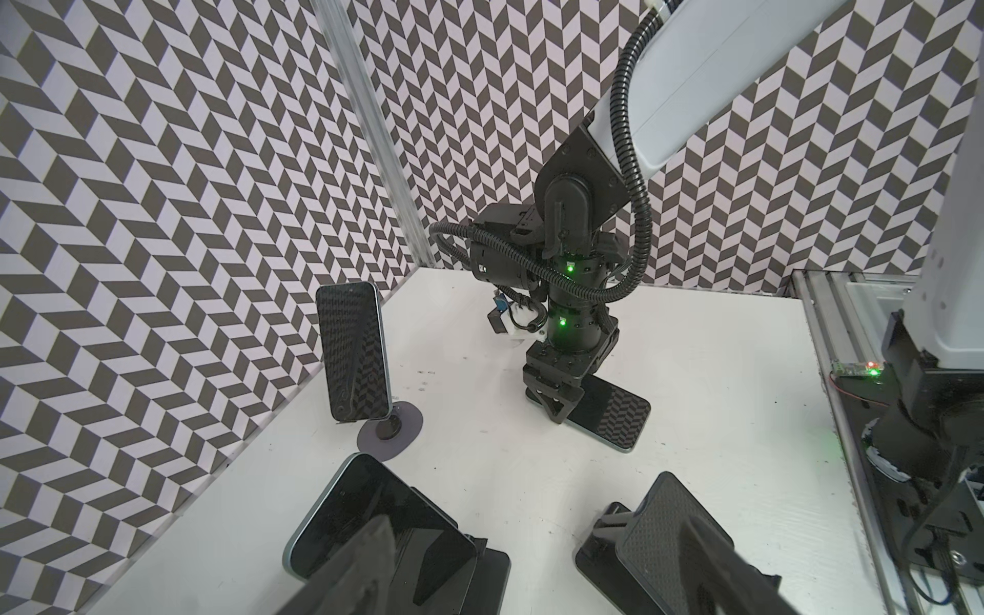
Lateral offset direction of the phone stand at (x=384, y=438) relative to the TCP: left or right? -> Left
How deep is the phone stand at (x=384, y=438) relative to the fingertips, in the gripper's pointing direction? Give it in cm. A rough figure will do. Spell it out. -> Twenty-eight centimetres
